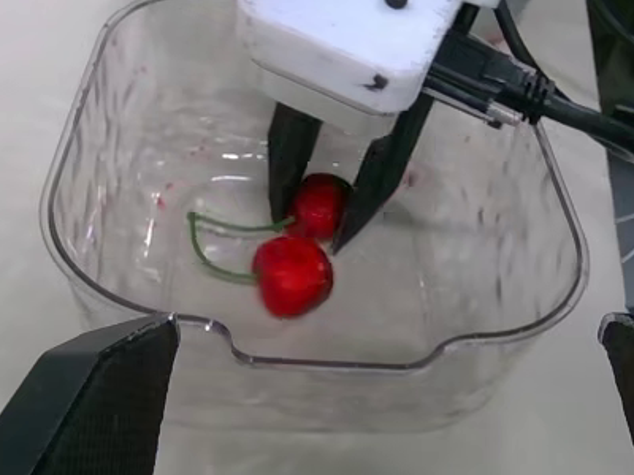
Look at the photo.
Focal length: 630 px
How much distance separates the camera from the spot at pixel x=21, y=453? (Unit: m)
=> Approximately 0.059 m
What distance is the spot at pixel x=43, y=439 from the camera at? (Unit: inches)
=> Approximately 2.4 in
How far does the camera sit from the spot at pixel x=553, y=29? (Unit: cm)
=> Approximately 41.7 cm
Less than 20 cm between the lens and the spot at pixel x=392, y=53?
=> Yes
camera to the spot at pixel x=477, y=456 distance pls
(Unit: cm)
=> Approximately 20.6 cm
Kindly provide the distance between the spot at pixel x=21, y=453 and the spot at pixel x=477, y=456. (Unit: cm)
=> Approximately 17.8 cm
